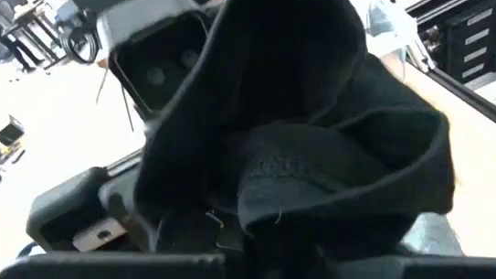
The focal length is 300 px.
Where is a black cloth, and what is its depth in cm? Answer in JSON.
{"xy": [294, 134], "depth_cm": 9.0}
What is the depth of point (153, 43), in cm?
13.1
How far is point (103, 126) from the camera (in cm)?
301.4
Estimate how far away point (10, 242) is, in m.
2.381
